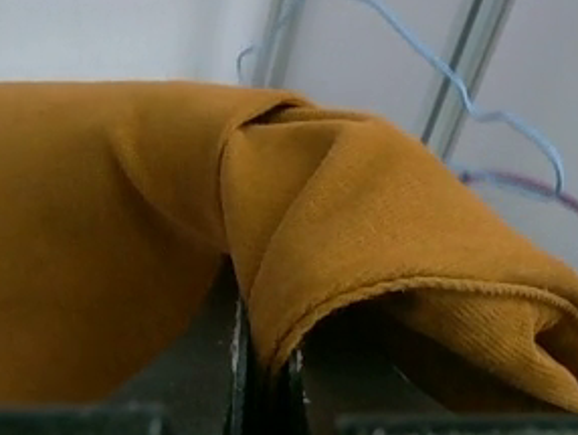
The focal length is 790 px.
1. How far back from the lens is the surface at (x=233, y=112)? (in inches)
around 5.4 in
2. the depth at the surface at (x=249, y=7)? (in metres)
around 1.061 m
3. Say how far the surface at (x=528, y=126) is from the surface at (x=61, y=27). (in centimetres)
around 52.1 cm
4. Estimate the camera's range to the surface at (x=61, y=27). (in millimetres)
around 859 mm
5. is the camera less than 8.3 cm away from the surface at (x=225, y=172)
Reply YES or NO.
NO
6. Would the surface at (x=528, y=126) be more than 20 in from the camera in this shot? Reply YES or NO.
YES
